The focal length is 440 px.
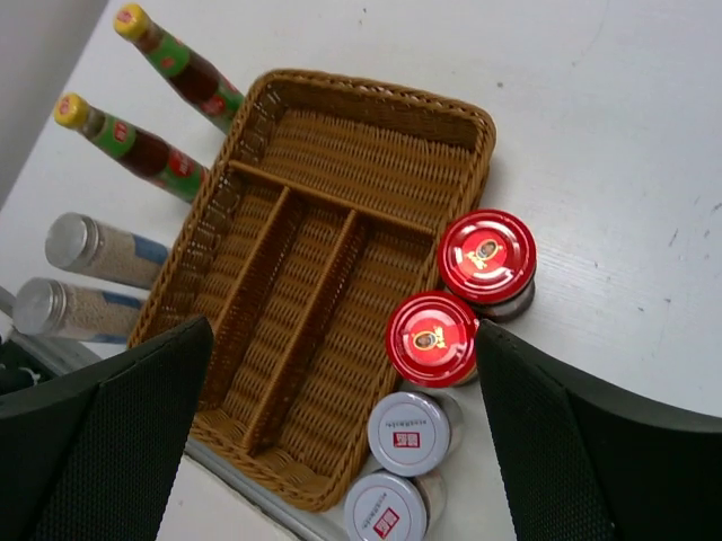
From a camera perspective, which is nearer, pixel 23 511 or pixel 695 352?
pixel 23 511

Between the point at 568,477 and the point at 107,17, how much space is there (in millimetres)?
948

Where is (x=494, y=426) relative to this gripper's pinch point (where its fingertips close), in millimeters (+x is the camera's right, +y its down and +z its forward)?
(45, 26, -23)

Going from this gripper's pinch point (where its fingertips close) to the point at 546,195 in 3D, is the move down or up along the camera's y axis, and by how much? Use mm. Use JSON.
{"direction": "up", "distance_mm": 96}

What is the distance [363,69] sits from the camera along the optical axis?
21.05 inches

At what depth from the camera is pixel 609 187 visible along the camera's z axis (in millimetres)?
407

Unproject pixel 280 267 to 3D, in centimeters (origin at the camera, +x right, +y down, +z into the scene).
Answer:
(-9.2, -1.1, 50.3)

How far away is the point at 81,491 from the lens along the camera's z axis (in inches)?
3.22

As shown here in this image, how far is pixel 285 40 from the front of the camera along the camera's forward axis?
23.21 inches

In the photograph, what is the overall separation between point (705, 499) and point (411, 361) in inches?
9.77

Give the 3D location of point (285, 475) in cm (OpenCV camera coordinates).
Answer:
(-6.9, 18.1, 40.1)

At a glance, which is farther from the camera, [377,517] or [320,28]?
[320,28]

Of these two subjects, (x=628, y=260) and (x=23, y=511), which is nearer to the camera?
(x=23, y=511)

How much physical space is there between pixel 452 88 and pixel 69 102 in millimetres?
387

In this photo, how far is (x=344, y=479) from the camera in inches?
14.62

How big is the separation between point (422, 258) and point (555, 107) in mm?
203

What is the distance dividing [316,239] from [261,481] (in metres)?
0.252

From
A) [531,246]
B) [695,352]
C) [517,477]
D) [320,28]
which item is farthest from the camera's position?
[320,28]

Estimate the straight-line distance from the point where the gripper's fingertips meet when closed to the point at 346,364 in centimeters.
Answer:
31.2

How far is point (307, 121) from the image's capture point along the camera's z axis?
53.6 centimetres

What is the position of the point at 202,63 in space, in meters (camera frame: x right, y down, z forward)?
(-0.174, -0.235, 0.481)

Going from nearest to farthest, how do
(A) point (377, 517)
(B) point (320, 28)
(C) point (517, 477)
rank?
(C) point (517, 477) → (A) point (377, 517) → (B) point (320, 28)

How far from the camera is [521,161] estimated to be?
1.449 ft

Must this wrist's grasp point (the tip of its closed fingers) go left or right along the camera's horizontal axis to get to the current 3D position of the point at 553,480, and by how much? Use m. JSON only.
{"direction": "right", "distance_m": 0.045}

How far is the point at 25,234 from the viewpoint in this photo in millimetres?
693

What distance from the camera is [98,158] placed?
0.672 metres

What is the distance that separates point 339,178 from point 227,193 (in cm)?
13.4
